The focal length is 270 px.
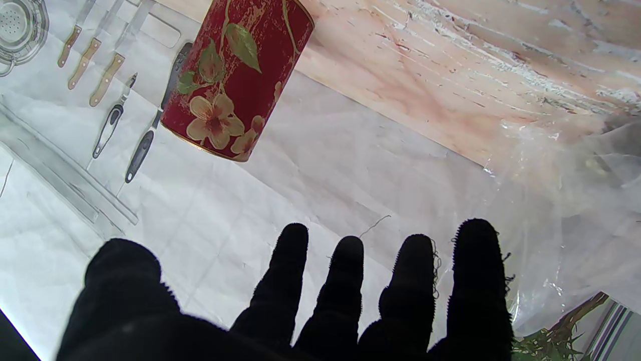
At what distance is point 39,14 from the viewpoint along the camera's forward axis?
0.722 m

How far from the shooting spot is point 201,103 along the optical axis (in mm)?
249

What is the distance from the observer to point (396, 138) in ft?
1.760

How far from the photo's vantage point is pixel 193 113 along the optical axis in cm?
25.0

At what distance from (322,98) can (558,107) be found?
42.3cm

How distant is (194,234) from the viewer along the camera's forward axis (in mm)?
601

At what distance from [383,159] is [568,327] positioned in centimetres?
41.9

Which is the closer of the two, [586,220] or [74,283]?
[586,220]

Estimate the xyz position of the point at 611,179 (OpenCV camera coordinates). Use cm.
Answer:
(15.7, -0.4, 14.4)

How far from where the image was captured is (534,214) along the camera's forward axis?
177 millimetres

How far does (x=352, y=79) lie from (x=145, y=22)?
58.8cm

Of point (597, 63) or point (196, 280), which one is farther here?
point (196, 280)

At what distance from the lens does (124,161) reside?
649 mm

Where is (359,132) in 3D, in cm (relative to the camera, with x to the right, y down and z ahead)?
(8.0, -11.0, 54.9)

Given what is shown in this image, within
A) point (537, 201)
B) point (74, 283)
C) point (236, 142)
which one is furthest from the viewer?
point (74, 283)

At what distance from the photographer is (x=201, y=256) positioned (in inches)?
23.40

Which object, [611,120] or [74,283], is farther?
[74,283]

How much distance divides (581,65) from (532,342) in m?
0.466

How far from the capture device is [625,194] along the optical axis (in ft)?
0.471

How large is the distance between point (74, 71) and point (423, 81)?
0.867 meters

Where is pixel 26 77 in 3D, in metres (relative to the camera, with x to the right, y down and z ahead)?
(-0.795, -0.297, 0.724)

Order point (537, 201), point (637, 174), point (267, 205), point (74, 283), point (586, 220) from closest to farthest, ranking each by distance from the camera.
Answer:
1. point (637, 174)
2. point (586, 220)
3. point (537, 201)
4. point (267, 205)
5. point (74, 283)

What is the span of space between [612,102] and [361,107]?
0.417m
